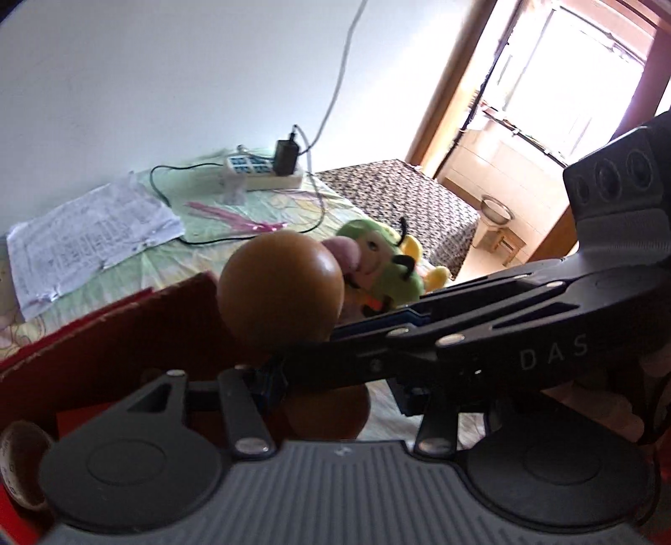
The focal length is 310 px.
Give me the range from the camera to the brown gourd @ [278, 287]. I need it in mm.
Estimated at 111 millimetres.
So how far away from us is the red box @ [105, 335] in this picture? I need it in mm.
183 millimetres, roughly.
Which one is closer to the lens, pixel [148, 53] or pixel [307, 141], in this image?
Going with pixel [148, 53].
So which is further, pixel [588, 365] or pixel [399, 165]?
Farther: pixel [399, 165]
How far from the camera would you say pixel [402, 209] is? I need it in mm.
The depth is 1004 millimetres.
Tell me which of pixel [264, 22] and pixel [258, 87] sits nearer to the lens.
Pixel [264, 22] is the nearer one.
